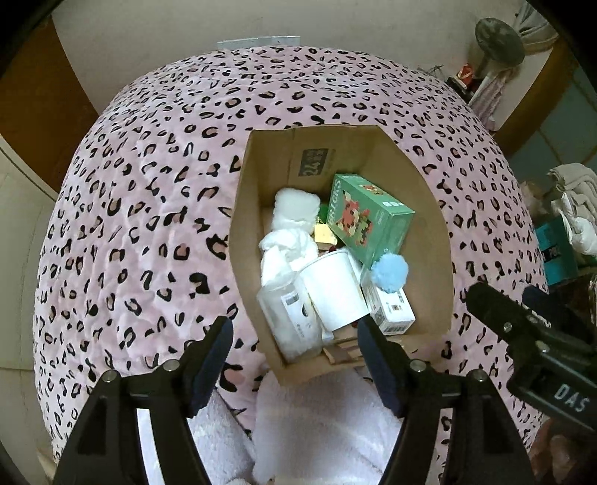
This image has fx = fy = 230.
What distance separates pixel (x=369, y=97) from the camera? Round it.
46 cm.
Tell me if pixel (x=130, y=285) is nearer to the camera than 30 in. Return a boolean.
True
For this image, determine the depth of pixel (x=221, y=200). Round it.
36 cm.
